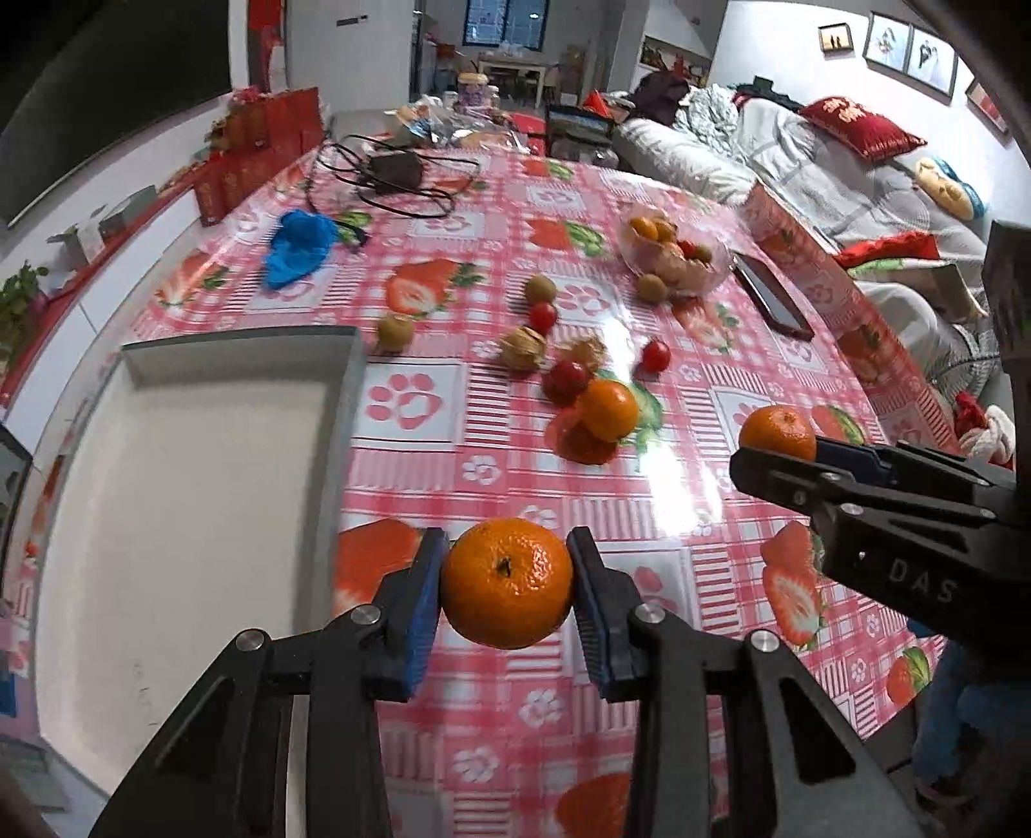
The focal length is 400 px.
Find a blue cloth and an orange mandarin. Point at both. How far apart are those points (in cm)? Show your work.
Blue cloth: pixel (299, 248), depth ≈ 31.1 cm
Orange mandarin: pixel (506, 590), depth ≈ 9.1 cm
Offset across the image ≈ 29.7 cm
Depth offset = 31.1 - 9.1 = 22.0 cm
Total distance = √(offset across the image² + depth offset²) = √(29.7² + 22.0²) = 37.0 cm
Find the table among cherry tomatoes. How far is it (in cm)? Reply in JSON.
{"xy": [655, 356], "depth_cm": 26.3}
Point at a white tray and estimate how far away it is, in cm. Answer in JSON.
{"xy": [192, 484], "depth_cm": 18.0}
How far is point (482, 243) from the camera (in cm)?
35.1
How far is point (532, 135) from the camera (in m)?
1.04
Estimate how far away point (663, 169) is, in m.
1.51
